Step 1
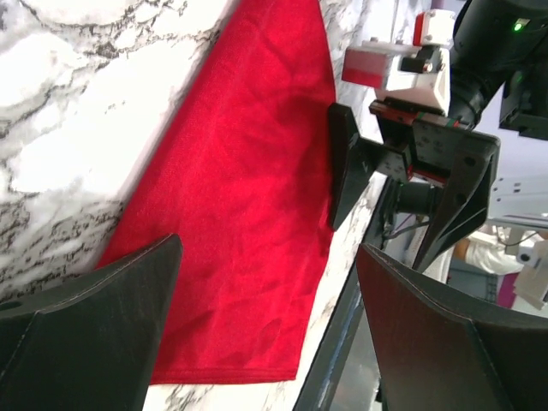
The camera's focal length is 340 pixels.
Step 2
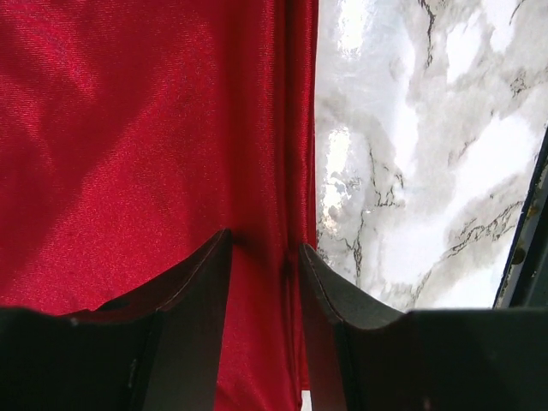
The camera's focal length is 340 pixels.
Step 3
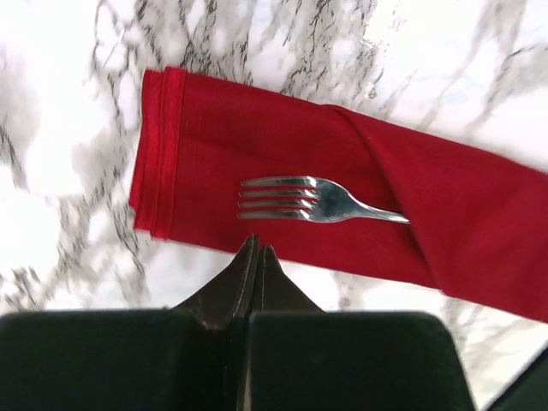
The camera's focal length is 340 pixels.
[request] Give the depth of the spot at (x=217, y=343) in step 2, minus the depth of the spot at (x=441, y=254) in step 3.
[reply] -0.057 meters.
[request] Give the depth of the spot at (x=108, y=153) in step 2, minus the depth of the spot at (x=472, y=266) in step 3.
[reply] -0.043 meters.
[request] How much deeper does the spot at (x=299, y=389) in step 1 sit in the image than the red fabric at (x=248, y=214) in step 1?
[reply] 0.140 meters.
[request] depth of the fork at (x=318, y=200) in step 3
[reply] 0.167 meters.
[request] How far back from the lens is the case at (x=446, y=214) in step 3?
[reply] 0.164 meters.
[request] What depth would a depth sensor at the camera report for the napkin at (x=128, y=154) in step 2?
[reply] 0.138 meters.
